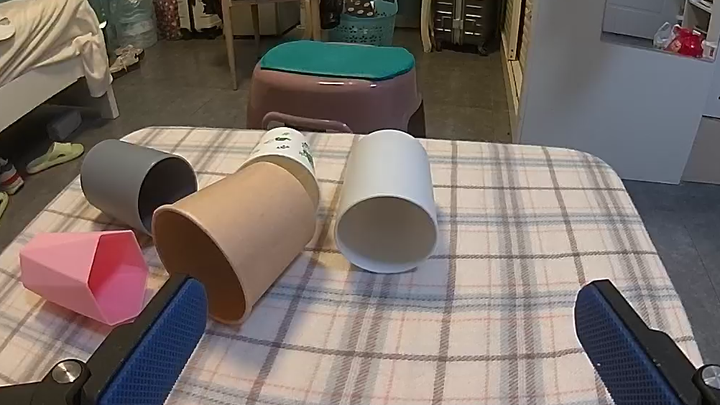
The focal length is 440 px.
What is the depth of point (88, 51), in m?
1.422
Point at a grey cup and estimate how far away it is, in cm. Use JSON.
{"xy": [127, 179], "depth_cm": 30.9}
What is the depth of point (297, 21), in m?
2.794
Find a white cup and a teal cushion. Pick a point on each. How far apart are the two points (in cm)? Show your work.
White cup: pixel (386, 212), depth ≈ 29.4 cm
Teal cushion: pixel (327, 59), depth ≈ 86.5 cm
Offset across the image ≈ 25.7 cm
Depth offset = 86.5 - 29.4 = 57.1 cm
Total distance = √(offset across the image² + depth offset²) = √(25.7² + 57.1²) = 62.6 cm
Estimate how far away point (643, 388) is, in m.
0.068
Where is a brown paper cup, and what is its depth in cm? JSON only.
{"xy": [235, 234], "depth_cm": 24.6}
